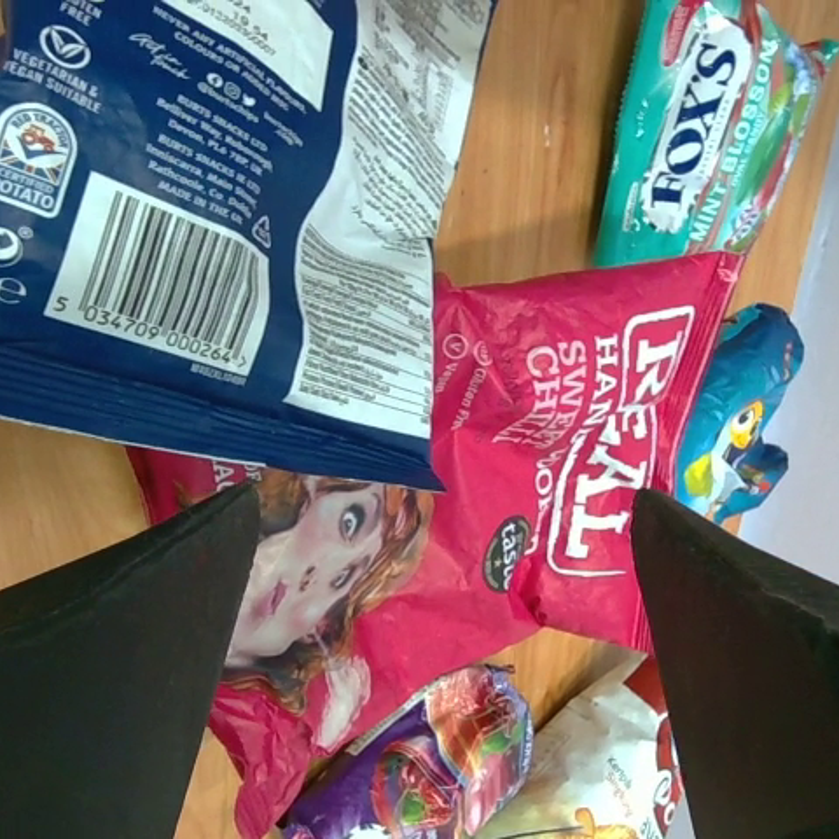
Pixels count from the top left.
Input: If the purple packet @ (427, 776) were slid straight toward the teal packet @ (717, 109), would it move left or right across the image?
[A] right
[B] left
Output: A
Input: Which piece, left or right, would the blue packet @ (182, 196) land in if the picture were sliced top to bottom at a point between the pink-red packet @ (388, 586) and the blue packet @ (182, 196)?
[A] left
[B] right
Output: A
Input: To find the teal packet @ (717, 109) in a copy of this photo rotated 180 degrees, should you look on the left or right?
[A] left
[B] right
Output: A
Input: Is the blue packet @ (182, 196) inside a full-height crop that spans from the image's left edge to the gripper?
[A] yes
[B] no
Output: A
